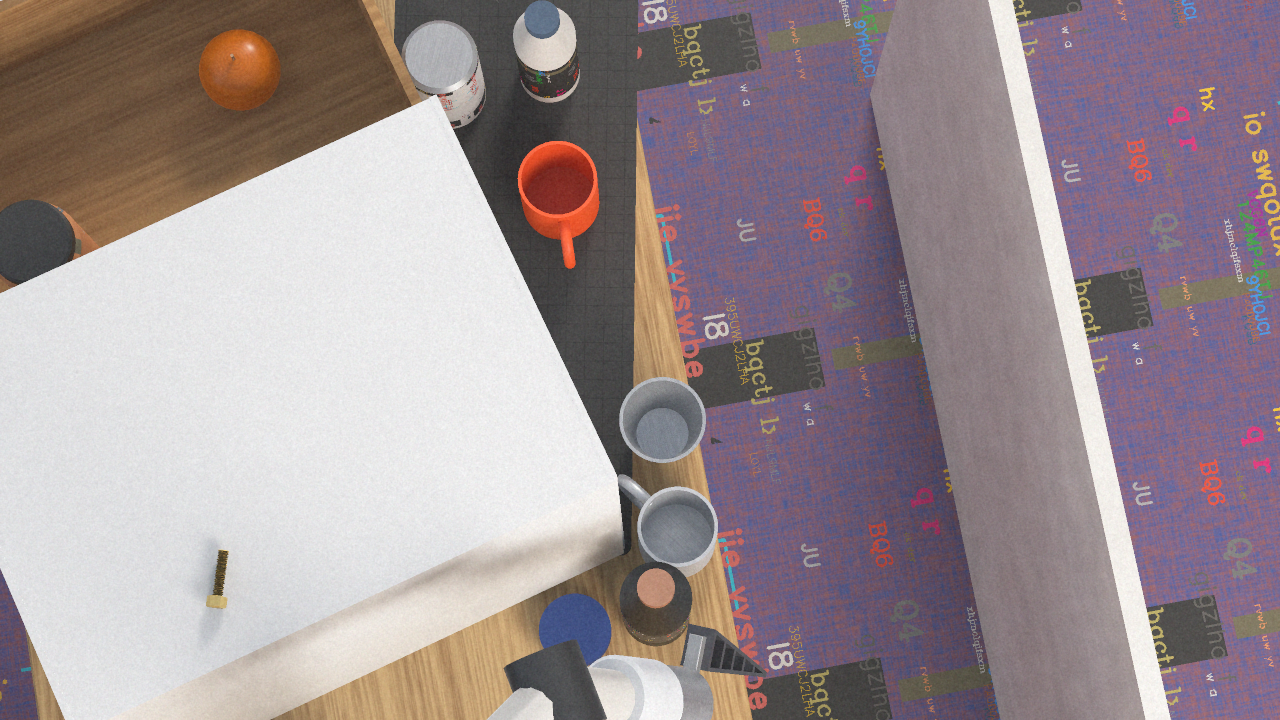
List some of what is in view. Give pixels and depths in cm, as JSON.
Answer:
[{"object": "mug", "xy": [673, 526], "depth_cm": 229.4}, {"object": "bottle", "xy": [546, 52], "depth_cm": 224.0}]

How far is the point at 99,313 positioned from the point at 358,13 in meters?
0.350

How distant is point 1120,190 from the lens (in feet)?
10.083

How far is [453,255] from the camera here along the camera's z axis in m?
1.860

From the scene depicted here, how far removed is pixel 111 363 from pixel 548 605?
550 millimetres

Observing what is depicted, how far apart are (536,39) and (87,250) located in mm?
483

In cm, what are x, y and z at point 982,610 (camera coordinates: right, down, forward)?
(38.7, 28.3, 294.6)

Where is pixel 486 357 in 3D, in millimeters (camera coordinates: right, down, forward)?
(-109, -2, 1847)

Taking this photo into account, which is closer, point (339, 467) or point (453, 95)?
point (339, 467)

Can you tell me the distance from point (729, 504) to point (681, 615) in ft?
2.881

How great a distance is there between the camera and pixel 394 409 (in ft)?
6.039

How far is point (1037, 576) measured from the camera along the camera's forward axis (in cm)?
252.4

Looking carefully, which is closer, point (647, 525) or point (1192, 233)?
point (647, 525)

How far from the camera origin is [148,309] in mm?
1855

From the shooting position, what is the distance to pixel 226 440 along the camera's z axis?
183.7cm

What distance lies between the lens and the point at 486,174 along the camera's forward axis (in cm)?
235.6

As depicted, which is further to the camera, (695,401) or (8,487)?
(695,401)

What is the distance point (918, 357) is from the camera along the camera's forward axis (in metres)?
3.039
